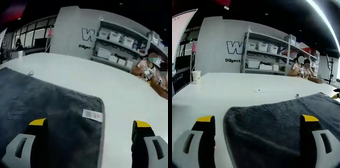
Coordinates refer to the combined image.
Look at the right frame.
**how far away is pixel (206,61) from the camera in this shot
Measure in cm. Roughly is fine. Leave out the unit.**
200

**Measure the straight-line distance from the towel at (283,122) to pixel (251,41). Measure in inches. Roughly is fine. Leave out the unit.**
108

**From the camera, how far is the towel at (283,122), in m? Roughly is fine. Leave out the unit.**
0.18

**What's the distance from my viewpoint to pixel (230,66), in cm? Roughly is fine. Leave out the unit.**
243

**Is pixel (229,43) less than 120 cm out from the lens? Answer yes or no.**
No.

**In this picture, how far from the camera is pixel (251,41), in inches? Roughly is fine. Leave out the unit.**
92

